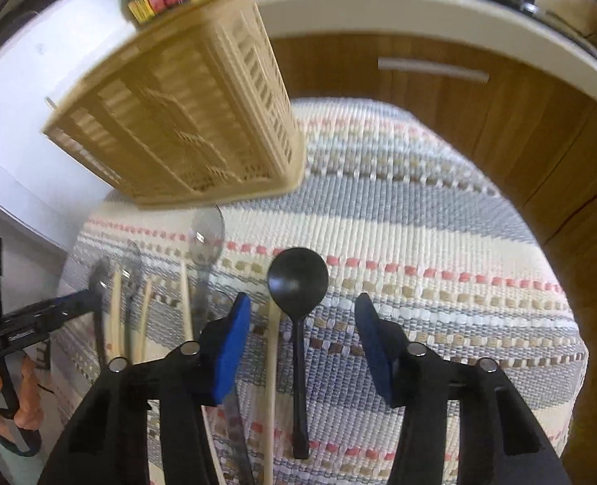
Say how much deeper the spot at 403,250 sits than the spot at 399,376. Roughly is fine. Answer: 91 millimetres.
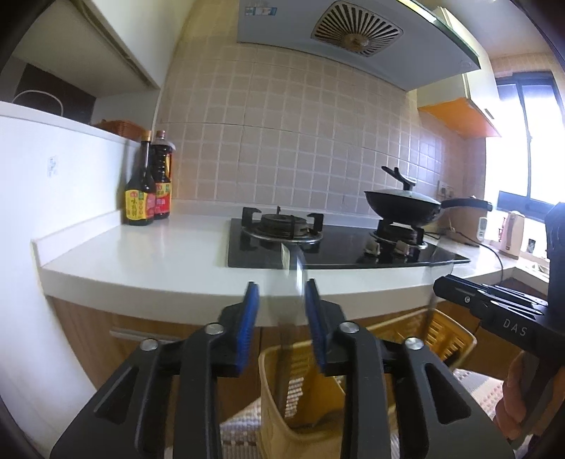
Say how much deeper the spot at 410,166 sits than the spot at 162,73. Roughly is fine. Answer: 376 millimetres.
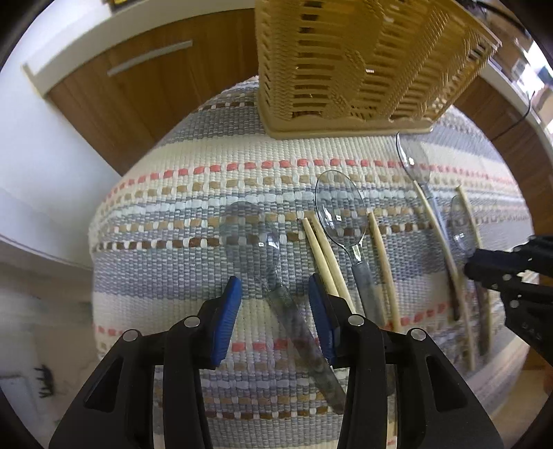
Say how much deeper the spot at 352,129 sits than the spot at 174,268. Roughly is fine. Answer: 26 millimetres.
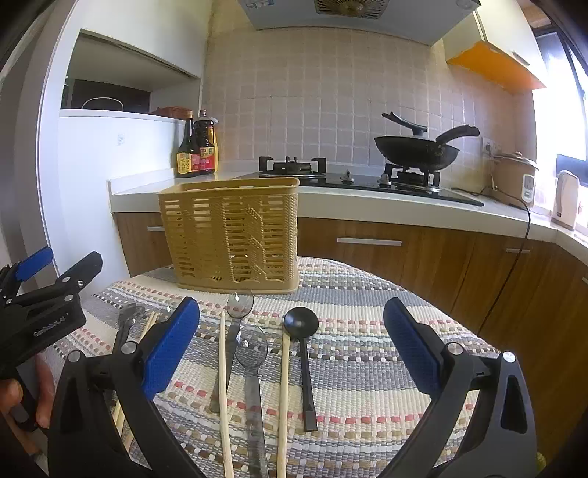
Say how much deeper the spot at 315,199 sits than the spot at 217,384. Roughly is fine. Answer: 267 millimetres.
